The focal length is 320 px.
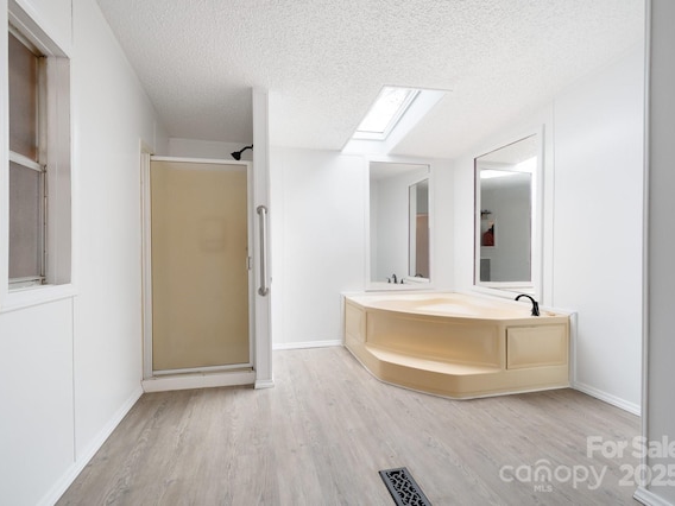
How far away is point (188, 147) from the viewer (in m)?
3.68

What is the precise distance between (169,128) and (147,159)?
994 millimetres

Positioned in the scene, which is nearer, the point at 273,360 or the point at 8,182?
the point at 8,182

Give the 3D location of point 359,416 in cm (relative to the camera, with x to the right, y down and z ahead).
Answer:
(14, 110, 213)

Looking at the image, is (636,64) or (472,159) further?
(472,159)

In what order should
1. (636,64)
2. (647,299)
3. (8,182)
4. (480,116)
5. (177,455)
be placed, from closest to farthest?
(8,182) → (647,299) → (177,455) → (636,64) → (480,116)

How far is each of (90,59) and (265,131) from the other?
118 centimetres

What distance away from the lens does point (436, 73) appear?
2.47 m

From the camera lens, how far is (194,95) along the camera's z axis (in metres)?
2.67

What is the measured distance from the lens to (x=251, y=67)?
2.29 m

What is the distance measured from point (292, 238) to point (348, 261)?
0.75 m

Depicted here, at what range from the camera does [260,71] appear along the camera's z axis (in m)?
2.35

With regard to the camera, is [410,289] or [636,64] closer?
[636,64]

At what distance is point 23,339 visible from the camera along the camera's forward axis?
114 cm

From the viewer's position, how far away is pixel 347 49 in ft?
7.01

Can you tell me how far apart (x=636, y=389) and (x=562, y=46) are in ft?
7.81

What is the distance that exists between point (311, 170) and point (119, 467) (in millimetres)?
3150

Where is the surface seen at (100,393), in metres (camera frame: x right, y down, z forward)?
(-1.36, 0.80, 1.76)

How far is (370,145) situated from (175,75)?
90.3 inches

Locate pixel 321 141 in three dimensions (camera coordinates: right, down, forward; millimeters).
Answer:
(-192, -1269, 3596)

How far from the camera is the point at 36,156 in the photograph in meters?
1.42

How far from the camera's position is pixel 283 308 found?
145 inches

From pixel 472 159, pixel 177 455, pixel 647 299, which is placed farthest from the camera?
pixel 472 159
